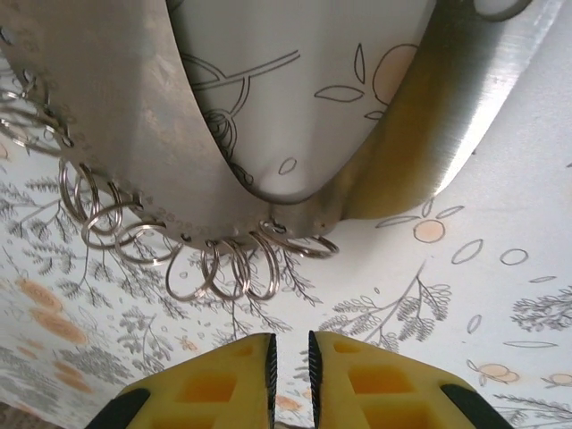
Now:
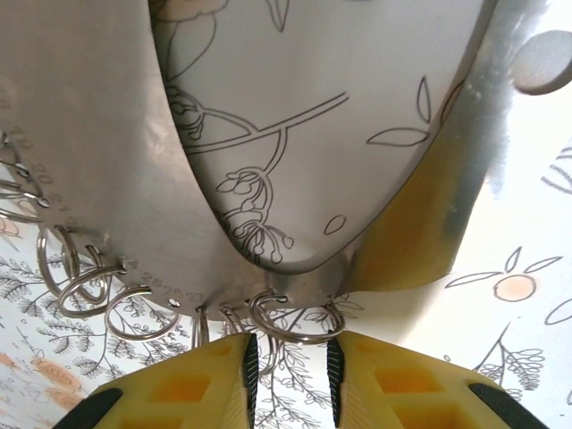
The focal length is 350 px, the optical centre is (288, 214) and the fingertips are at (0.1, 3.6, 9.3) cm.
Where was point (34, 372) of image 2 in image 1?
[18, 292]
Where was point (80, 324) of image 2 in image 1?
[63, 247]
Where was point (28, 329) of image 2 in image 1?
[13, 249]
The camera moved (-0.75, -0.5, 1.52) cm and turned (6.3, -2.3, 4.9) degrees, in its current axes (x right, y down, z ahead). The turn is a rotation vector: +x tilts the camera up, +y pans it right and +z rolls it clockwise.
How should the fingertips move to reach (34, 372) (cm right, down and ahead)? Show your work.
Same point in image 1: (18, 292)
Lens distortion: small
Corrected for the turn = (18, 292) rotated by (-6.3, 2.3, -4.9) degrees = (40, 353)
Parallax in y = 353 − 372 = -19 px
Pixels from centre = 353 − 214 = 139 px
Depth = (focal length × move down − pixels from centre × move ahead) ÷ parallax = (350 × (-0.5) − 139 × 1.52) ÷ (-19) = (-175 − 211.28) ÷ (-19) = -386.28 ÷ (-19) = 20.3 cm
Right of the camera ≈ -15.0 cm
Down from the camera ≈ 9.3 cm
From the fingertips = (right, down, depth) − fingertips = (-15.0, 9.3, 20.3) − (0.1, 3.6, 9.3) = (-15.1, 5.7, 11.0) cm
Between the fingers? no
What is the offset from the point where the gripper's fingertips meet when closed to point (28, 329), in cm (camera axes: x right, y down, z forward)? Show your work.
Same point in image 1: (13, 249)
Lens distortion: small
Corrected for the turn = (13, 249) rotated by (-6.3, 2.3, -4.9) degrees = (35, 310)
Parallax in y = 310 − 329 = -19 px
Pixels from centre = 310 − 214 = 96 px
Depth = (focal length × move down − pixels from centre × move ahead) ÷ parallax = (350 × (-0.5) − 96 × 1.52) ÷ (-19) = (-175 − 145.92) ÷ (-19) = -320.92 ÷ (-19) = 16.9 cm
Right of the camera ≈ -12.8 cm
Down from the camera ≈ 5.6 cm
From the fingertips = (right, down, depth) − fingertips = (-12.8, 5.6, 16.9) − (0.1, 3.6, 9.3) = (-12.9, 2.0, 7.6) cm
Between the fingers? no
